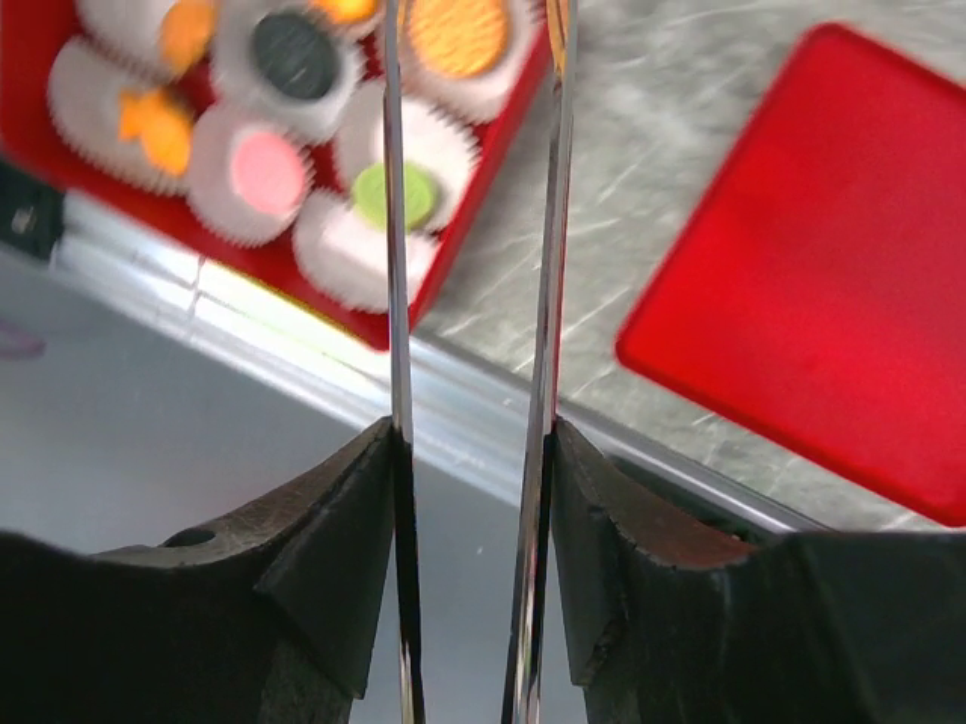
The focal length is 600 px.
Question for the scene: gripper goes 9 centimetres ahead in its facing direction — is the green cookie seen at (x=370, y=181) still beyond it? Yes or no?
yes

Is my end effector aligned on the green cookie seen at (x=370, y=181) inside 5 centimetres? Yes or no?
no

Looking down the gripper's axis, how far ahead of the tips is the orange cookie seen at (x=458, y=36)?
22.9 centimetres

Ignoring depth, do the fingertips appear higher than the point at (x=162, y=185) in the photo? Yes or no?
no

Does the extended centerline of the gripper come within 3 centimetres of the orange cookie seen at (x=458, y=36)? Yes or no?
yes

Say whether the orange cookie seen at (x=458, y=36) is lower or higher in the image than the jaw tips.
higher

